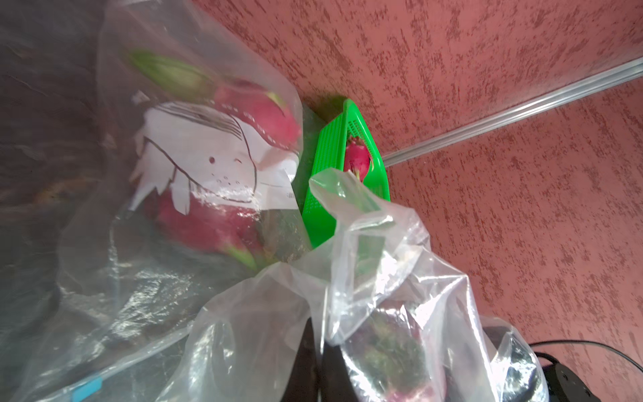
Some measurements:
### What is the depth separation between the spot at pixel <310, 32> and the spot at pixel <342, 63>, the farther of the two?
6.8 cm

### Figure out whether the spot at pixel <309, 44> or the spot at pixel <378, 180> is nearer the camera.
The spot at pixel <309, 44>

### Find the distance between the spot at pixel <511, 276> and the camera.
66.8 cm

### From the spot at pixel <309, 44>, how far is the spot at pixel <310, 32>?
2.2 cm

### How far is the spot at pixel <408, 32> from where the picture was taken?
40.7 cm

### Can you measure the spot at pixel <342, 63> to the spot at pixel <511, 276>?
73.7 cm

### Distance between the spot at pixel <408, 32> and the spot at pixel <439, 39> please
7.2 cm

